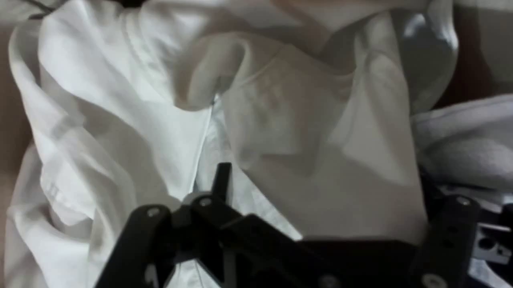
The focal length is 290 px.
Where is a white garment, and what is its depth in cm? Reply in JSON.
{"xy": [122, 143], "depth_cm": 16.7}
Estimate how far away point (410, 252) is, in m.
0.092
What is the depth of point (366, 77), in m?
0.139
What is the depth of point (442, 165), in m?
0.136
